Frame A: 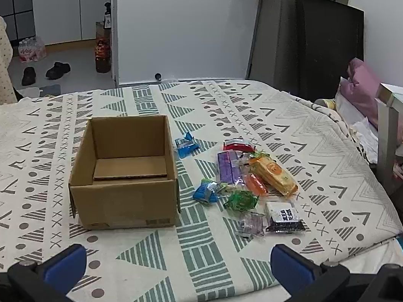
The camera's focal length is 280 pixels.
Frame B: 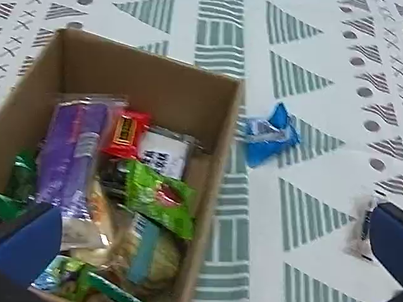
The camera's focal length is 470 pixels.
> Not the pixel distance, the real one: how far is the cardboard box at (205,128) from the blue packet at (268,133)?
6.3 centimeters
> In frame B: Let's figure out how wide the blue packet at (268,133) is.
3.8 centimeters
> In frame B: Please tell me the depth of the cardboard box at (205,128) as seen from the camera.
39.1 centimeters
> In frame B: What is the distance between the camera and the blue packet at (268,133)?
41.9 centimeters
